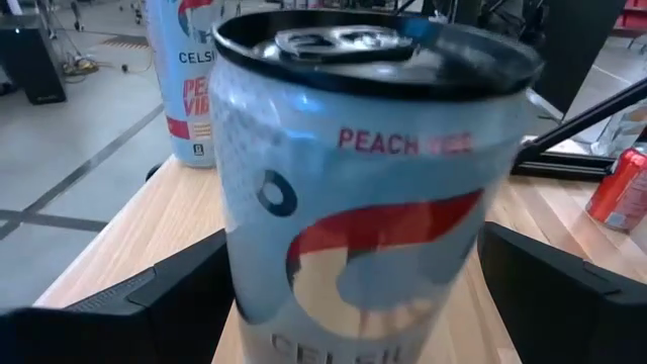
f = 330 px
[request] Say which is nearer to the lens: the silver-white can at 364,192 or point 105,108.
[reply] the silver-white can at 364,192
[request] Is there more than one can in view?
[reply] Yes, there are several cans in view.
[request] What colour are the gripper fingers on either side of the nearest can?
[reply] The gripper fingers are black.
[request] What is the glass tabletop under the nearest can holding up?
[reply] The tabletop is not glass; it looks like wood, and it has cans standing on it.
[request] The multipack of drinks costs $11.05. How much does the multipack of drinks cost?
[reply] The multipack of drinks costs $11.05.
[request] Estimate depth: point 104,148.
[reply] 2.19m
